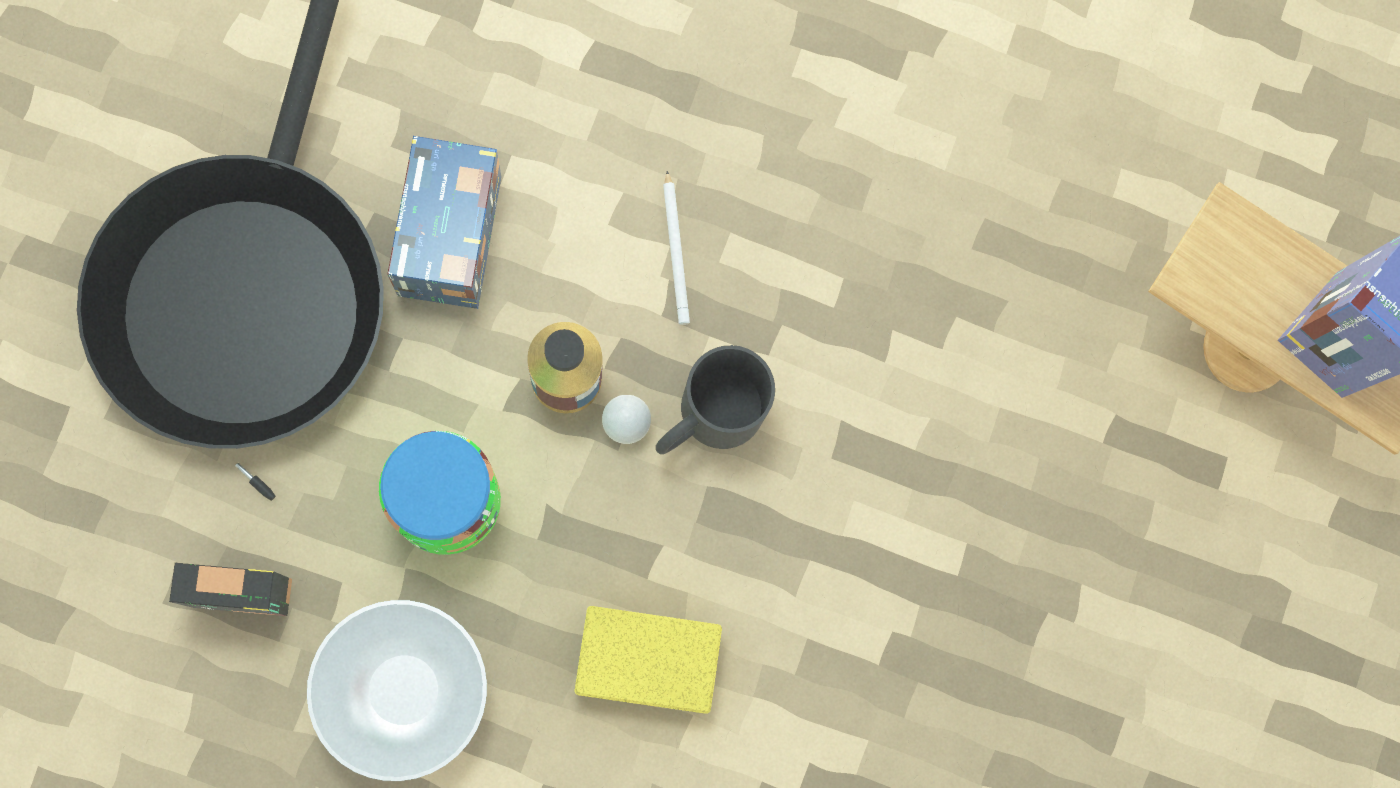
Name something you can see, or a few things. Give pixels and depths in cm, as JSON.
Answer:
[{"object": "jar", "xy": [440, 492], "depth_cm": 128.4}, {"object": "plug", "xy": [257, 483], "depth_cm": 137.4}]

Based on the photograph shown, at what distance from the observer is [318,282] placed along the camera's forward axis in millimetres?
1410

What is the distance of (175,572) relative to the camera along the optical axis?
1286mm

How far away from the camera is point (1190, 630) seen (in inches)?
55.42

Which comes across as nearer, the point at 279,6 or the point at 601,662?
the point at 601,662

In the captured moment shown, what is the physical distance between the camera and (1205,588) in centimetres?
141.5

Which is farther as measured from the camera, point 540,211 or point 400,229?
point 540,211

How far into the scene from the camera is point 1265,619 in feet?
4.637

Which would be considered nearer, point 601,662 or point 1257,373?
point 601,662

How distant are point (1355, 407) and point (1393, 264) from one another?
15.3cm

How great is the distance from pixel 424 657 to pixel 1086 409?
581mm

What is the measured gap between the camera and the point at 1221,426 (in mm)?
1440

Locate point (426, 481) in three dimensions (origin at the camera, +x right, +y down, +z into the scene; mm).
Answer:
(-205, 65, 1285)

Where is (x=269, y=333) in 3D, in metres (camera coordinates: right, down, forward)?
(-0.351, -0.049, 1.400)

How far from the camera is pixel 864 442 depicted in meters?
1.419

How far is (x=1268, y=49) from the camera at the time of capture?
4.932 ft

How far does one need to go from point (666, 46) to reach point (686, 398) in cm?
32.8

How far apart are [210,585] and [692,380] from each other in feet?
1.330
